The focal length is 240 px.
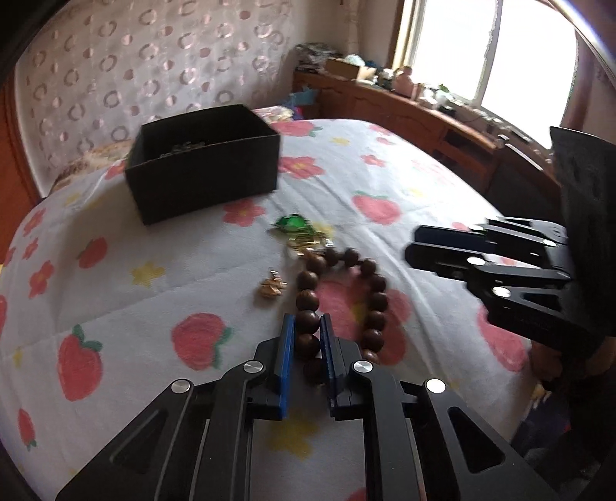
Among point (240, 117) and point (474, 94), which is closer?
point (240, 117)

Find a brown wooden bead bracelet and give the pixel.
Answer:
(378, 283)

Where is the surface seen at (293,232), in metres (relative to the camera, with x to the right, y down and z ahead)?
(-0.011, -0.022, 0.177)

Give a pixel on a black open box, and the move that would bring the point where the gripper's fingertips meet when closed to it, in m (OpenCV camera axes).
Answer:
(204,169), offset (-0.078, -0.105, 0.028)

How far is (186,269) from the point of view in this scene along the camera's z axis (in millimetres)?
145

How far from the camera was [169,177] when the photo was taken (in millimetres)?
146

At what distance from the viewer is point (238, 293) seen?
0.14 m

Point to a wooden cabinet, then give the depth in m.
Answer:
[442, 119], 0.946 m

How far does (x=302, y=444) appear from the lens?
8.9cm

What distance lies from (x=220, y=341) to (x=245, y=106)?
248 millimetres

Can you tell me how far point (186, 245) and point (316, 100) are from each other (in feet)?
6.37

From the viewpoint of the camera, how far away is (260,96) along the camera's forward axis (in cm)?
167.3

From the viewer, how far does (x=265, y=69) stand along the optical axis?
150.0cm

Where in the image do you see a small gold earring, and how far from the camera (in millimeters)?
(272,287), 140 millimeters

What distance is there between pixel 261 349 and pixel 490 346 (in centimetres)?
16.3

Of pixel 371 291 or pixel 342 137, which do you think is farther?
pixel 342 137

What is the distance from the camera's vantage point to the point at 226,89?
149.9cm

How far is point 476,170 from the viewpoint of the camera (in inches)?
36.07

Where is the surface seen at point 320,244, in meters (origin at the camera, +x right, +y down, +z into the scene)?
(0.010, -0.013, 0.173)

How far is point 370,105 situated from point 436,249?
1578 millimetres

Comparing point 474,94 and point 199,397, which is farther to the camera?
point 474,94
